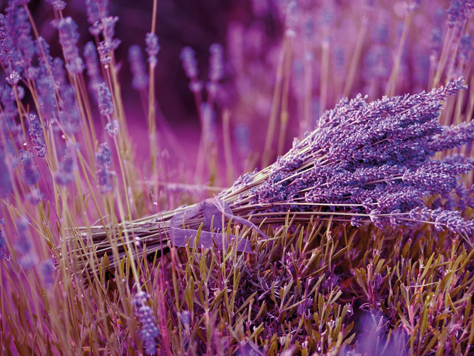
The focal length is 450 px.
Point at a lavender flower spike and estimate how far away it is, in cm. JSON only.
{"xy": [146, 322], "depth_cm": 31.6}
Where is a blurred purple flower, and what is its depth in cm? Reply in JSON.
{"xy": [69, 43], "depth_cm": 39.3}
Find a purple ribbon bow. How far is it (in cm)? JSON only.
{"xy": [214, 219], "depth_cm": 43.3}
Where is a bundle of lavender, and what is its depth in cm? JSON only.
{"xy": [339, 178], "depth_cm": 39.2}
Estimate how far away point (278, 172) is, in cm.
41.5
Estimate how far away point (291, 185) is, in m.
0.418
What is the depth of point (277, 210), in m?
0.429
